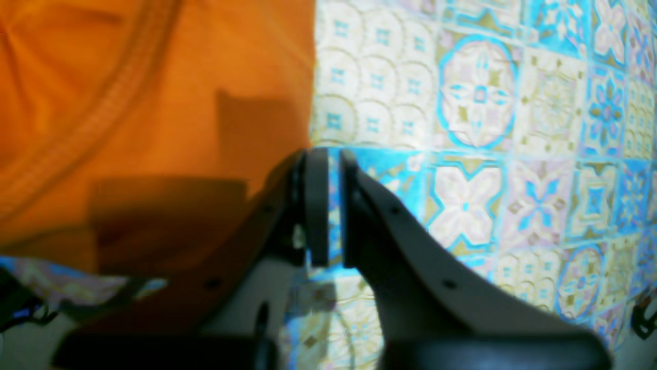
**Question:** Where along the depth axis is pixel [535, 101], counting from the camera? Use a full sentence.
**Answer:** In this image, the depth of pixel [535, 101] is roughly 237 millimeters.

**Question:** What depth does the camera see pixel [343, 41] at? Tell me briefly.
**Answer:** The distance from the camera to pixel [343, 41] is 172 millimeters.

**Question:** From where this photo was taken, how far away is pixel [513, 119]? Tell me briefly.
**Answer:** Pixel [513, 119] has a depth from the camera of 229 millimeters.

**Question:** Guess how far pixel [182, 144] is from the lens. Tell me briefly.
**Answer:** The picture puts pixel [182, 144] at a depth of 143 millimeters.

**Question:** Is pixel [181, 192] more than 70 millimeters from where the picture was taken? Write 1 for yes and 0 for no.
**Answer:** 1

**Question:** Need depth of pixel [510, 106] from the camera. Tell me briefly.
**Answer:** The distance between the lens and pixel [510, 106] is 227 millimeters.

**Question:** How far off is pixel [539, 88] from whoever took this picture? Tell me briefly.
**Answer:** The camera depth at pixel [539, 88] is 237 millimeters.

